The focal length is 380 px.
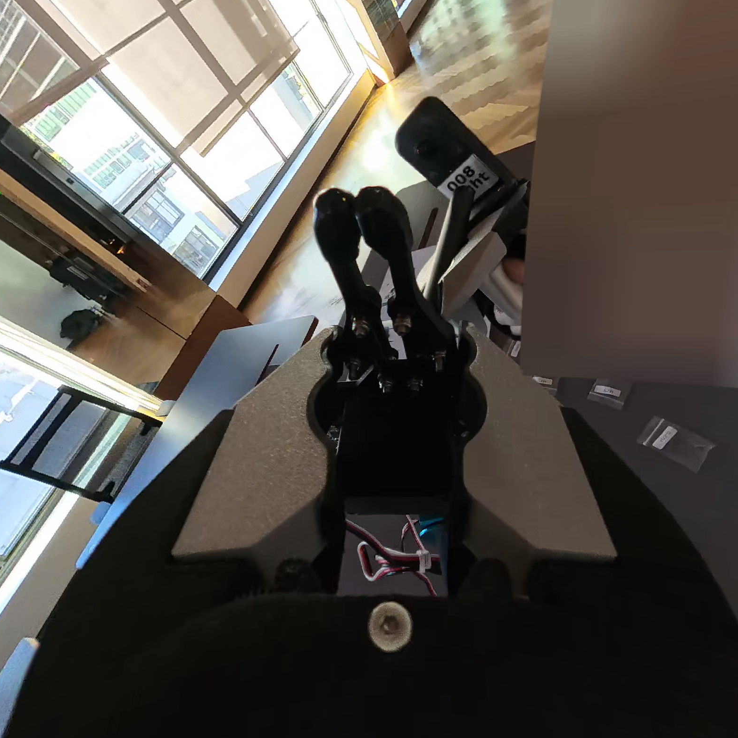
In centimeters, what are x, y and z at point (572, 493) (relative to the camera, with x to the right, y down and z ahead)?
(3.9, 2.3, 6.9)

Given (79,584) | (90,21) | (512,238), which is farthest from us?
(90,21)

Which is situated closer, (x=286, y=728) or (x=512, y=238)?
(x=286, y=728)

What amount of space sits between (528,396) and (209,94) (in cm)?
508.2

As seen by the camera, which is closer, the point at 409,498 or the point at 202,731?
the point at 202,731

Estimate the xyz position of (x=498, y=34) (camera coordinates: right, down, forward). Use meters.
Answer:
(1.616, -4.087, 4.422)

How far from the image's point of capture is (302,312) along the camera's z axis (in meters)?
3.214

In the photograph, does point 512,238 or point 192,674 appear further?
point 512,238

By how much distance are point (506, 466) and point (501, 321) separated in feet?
0.758

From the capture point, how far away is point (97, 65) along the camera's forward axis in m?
3.171

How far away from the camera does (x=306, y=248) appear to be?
3.914m

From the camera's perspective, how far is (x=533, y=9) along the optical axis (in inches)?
168.55

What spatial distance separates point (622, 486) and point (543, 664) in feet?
0.127

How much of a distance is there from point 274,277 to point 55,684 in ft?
13.431

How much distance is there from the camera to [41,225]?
2.477 metres

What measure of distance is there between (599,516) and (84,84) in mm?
4457

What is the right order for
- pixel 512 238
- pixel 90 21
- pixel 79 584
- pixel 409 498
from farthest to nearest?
pixel 90 21 > pixel 512 238 > pixel 409 498 > pixel 79 584

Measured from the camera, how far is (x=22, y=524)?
2.836 meters

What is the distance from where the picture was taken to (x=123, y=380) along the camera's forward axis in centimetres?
272.3

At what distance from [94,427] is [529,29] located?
554.4 cm

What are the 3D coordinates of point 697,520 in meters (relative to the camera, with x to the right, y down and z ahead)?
(0.327, 0.150, 0.349)

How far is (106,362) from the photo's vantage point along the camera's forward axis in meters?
2.650

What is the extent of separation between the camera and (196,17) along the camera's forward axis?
388.6 cm
